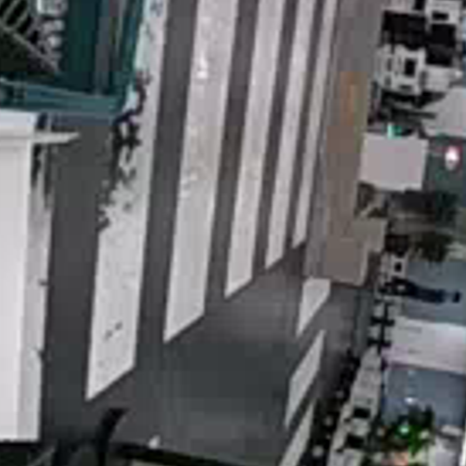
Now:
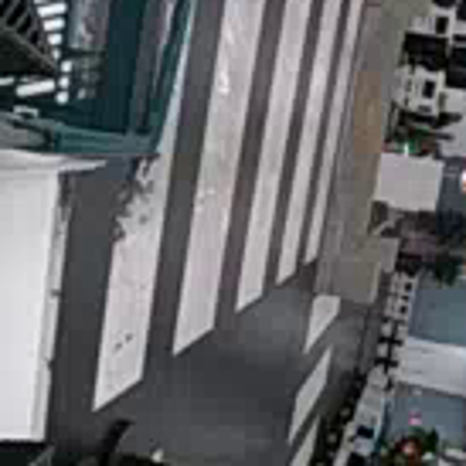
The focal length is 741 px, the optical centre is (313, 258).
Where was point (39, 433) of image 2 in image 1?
[32, 425]
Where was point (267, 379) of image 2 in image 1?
[260, 363]
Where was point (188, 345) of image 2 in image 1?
[180, 331]
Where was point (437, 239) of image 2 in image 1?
[424, 218]
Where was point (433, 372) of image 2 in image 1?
[426, 351]
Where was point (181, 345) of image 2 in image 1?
[173, 331]
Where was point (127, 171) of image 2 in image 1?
[110, 158]
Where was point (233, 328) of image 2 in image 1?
[223, 313]
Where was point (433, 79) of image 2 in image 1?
[414, 58]
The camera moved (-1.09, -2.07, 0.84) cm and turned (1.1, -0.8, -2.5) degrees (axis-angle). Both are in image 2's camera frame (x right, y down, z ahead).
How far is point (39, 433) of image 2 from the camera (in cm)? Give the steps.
In image 1: (32, 425)
Lens distortion: small
With the camera's turn undone = (32, 425) rotated by (-1.1, 0.8, 2.5) degrees = (35, 427)
Parallax in y = 427 - 433 = -6 px, too small to triangulate
Depth by eye ≈ 225.3 cm
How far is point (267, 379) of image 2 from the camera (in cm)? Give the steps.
In image 1: (260, 363)
Lens distortion: small
With the camera's turn undone = (260, 363) rotated by (-1.1, 0.8, 2.5) degrees = (265, 375)
Parallax in y = 375 - 379 = -4 px, too small to triangulate
Depth by eye ≈ 556.2 cm
